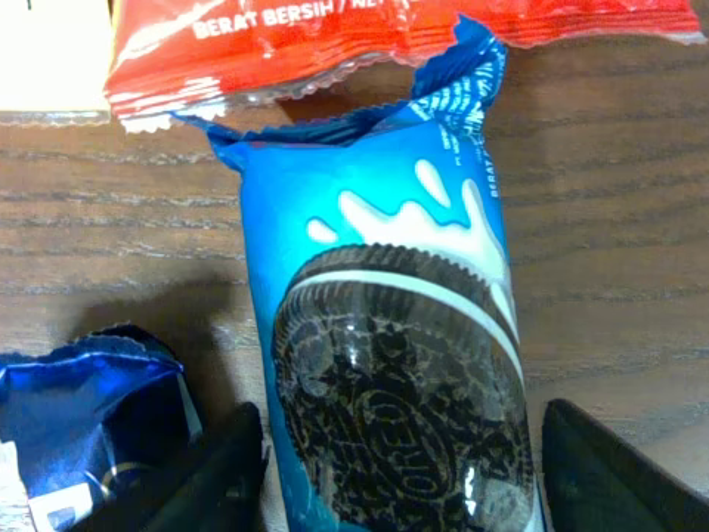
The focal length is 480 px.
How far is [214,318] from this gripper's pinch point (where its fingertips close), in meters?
0.047

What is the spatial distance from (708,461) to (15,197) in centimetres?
16.9

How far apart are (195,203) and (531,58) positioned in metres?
0.083

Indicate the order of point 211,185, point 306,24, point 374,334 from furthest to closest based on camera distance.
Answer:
point 211,185 → point 306,24 → point 374,334

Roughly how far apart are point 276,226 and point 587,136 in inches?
3.09

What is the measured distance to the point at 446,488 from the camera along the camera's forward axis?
6.6cm

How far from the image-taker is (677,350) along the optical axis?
4.18 inches

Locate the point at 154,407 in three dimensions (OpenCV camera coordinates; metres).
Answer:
(-0.035, 0.025, 0.087)

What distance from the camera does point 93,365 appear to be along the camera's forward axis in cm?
8.7

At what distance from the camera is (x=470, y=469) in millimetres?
66

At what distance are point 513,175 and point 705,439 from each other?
0.078 metres

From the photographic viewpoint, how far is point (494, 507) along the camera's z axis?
67mm

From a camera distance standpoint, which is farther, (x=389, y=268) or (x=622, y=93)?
(x=622, y=93)

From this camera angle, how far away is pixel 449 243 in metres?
0.068

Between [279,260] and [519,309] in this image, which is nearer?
[279,260]

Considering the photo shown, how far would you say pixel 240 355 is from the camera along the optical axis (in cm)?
10.9

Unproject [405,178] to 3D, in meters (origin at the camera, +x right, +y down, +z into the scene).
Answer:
(0.007, -0.012, 0.067)

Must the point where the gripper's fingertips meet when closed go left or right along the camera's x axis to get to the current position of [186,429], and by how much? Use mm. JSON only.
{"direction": "left", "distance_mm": 39}

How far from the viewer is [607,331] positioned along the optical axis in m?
0.107

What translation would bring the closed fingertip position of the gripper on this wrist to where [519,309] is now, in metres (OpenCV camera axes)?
(0.030, -0.024, 0.012)

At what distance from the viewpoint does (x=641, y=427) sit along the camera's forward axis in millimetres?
106

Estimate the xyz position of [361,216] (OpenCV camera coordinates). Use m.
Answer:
(0.001, -0.007, 0.067)

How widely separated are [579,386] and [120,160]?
0.379ft

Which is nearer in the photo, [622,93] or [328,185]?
[328,185]

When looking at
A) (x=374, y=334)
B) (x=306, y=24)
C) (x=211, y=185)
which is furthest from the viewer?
(x=211, y=185)

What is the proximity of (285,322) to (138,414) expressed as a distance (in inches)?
1.39
